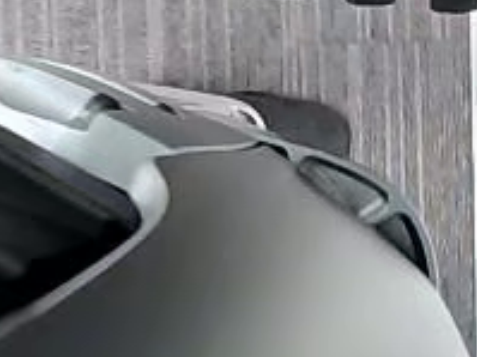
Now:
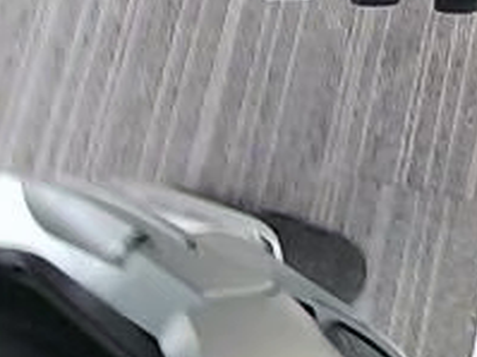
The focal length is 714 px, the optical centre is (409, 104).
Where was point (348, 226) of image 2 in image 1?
[324, 93]
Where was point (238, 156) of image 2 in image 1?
[196, 46]
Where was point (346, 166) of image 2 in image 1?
[307, 33]
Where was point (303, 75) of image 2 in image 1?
out of view
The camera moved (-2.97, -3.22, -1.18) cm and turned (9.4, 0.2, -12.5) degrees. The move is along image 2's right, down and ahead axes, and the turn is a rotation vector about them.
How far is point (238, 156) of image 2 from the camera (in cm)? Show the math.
In image 1: (196, 46)
Lens distortion: small
Without the rotation = (196, 46) rotated by (-9.4, -0.2, 12.5) degrees = (199, 118)
Shift in x = 199 - 238 = -39 px
Pixels from centre = 199 - 409 = -210 px
Depth = (focal length × move right - pixels from centre × move ahead) / shift = (714 × (-2.97) - (-210) × (-1.18)) / (-39) = (-2120.58 - 247.8) / (-39) = -2368.38 / (-39) = 60.7 cm
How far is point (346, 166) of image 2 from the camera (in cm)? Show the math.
In image 1: (307, 33)
Lens distortion: small
Without the rotation = (307, 33) rotated by (-9.4, -0.2, 12.5) degrees = (310, 129)
Shift in y = 129 - 166 = -37 px
Pixels from centre = 129 - 104 = 25 px
Depth = (focal length × move down - pixels from centre × move ahead) / shift = (714 × (-3.22) - 25 × (-1.18)) / (-37) = (-2299.08 - (-29.5)) / (-37) = -2269.58 / (-37) = 61.3 cm
